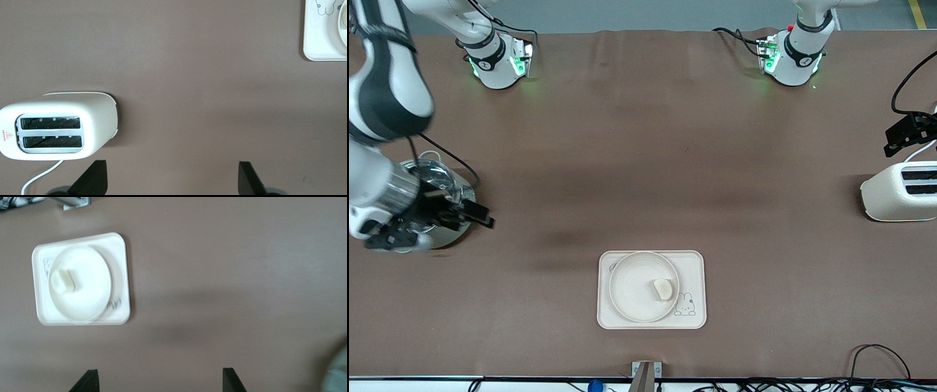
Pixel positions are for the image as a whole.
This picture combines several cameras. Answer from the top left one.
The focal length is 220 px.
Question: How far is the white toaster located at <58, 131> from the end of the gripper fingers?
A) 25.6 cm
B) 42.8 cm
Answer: B

